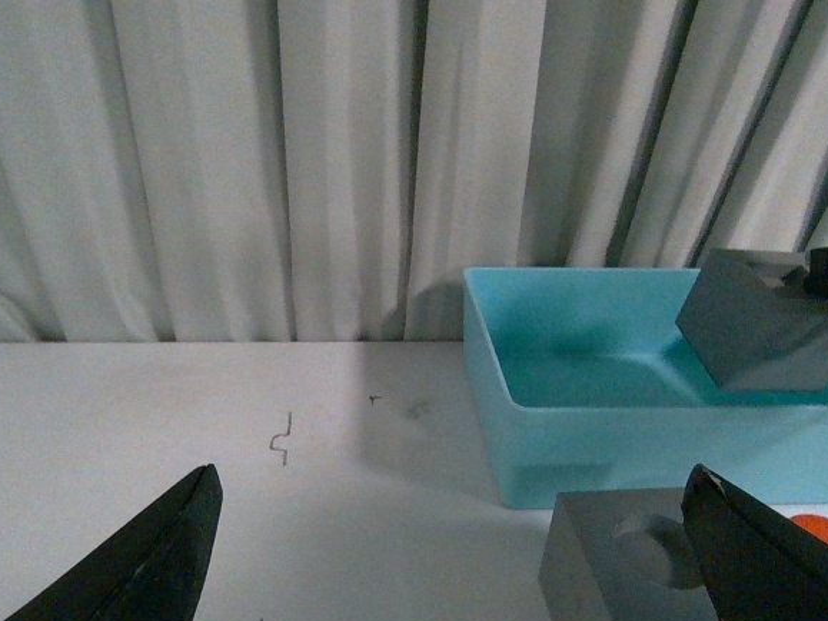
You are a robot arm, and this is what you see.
| lateral move to align with the gray cube near (x=632, y=611) | Right by 4.2 inches. |
| Wrist image vertical direction from the gripper's centerline for the gray cube near (x=632, y=611) | Down. |
| fingertip approach offset of the gray cube near (x=632, y=611) | 3.7 inches. |
